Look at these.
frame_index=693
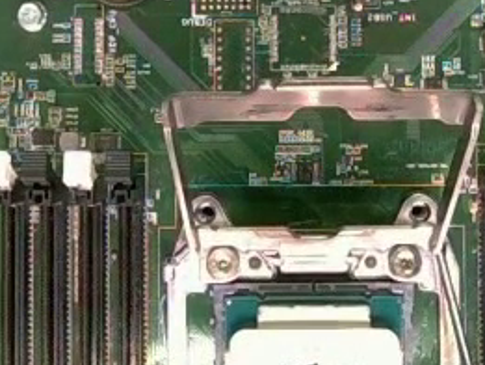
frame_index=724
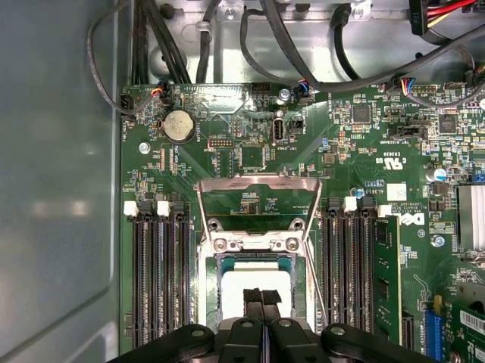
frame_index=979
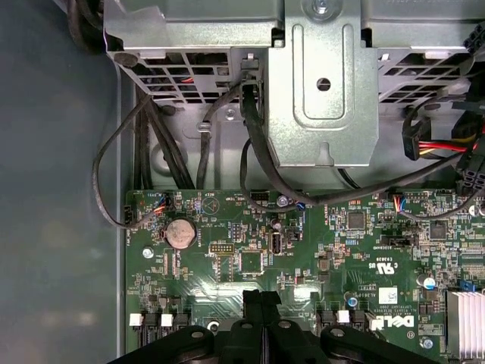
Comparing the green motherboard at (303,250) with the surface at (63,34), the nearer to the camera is the surface at (63,34).
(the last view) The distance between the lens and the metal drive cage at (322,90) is 13.1 cm.
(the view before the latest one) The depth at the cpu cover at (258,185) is 19.8 cm.
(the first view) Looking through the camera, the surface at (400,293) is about 18.9 cm away.
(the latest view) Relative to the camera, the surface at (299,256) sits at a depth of 21.0 cm.
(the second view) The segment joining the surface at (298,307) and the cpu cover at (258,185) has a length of 8.4 cm.
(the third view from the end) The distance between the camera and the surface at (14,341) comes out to 19.8 cm.
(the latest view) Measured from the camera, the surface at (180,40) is 13.3 cm away.
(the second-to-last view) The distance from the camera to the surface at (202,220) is 19.9 cm.
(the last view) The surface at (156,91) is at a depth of 18.9 cm.
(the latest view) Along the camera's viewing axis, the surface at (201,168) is 22.5 cm out.
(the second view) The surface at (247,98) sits 20.3 cm from the camera.
